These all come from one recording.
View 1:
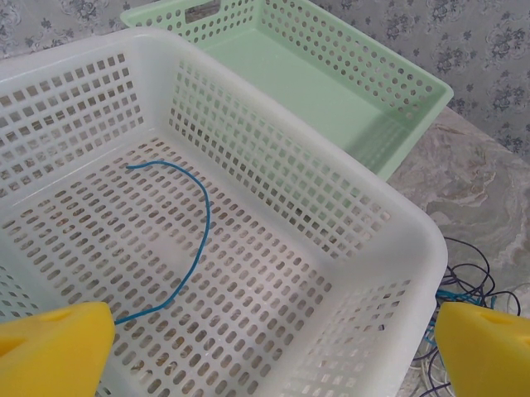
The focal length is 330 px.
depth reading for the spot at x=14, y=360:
6.2 cm
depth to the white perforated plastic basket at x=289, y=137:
28.4 cm
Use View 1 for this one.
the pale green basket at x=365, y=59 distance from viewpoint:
45.7 cm
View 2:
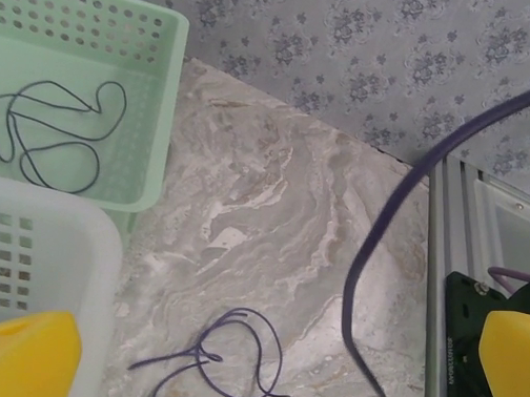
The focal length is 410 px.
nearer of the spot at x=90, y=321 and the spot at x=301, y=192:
the spot at x=90, y=321
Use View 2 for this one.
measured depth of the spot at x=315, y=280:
37.3 cm
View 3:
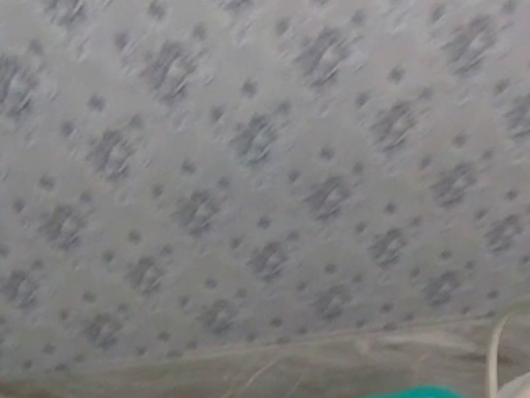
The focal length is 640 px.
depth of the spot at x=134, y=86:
50.6 cm
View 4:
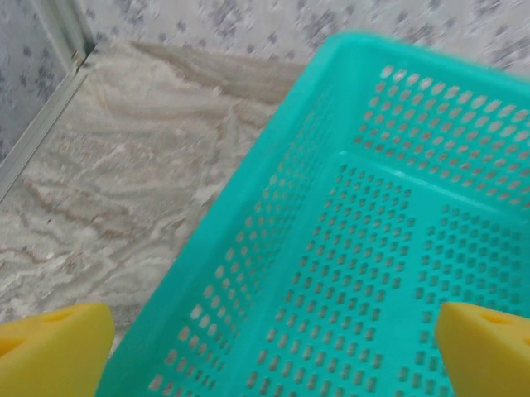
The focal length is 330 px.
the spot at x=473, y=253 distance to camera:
26.7 cm
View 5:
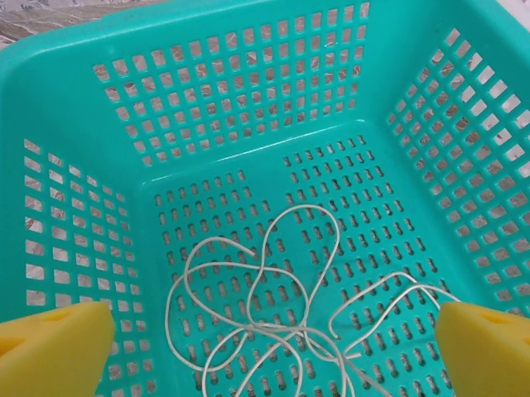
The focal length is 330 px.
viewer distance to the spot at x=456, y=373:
8.5 cm
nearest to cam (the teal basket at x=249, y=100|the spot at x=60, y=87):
the spot at x=60, y=87
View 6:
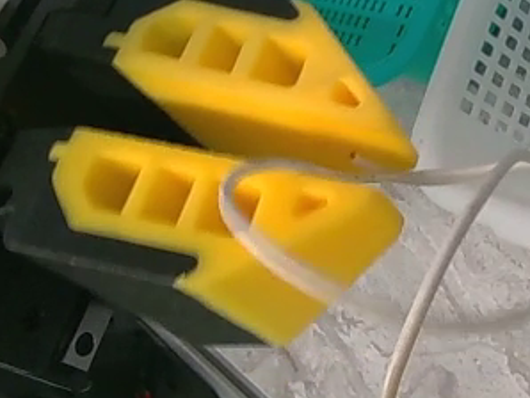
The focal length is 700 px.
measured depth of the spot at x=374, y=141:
13.3 cm
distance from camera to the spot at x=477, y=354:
38.8 cm
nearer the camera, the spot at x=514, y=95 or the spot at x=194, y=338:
the spot at x=194, y=338
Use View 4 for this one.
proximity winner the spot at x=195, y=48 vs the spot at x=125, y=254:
the spot at x=125, y=254
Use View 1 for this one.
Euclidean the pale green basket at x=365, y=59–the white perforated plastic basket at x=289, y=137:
25.4 cm
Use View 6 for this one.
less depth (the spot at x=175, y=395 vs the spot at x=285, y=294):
the spot at x=285, y=294
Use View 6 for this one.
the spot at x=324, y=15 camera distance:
55.6 cm
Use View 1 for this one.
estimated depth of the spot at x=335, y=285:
31.2 cm
